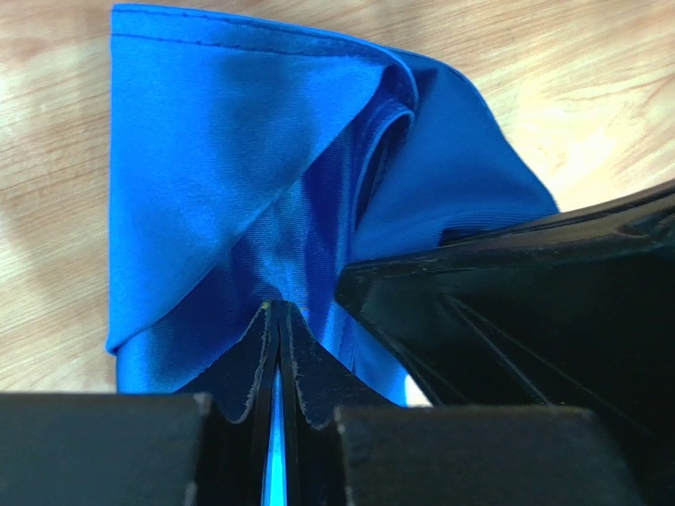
The lateral shift required before the jaws line up with the napkin @ 226,159 is 1.4 cm to the left.
Seen from the camera, the napkin @ 226,159 lies at a depth of 12.2 cm.
